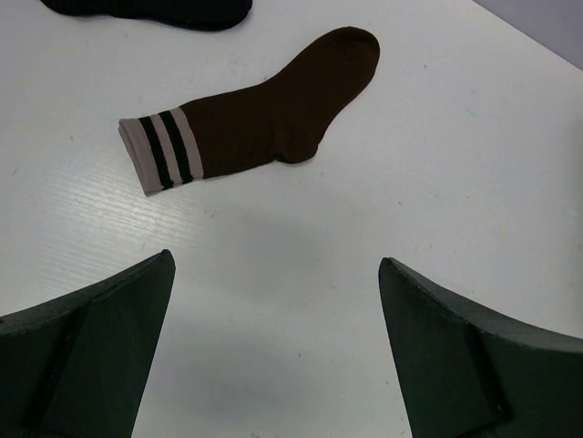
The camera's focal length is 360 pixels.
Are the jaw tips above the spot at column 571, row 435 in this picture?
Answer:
yes
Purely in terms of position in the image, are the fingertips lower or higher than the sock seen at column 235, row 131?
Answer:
lower
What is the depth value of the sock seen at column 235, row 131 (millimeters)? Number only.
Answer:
359
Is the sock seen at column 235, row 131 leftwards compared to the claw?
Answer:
yes
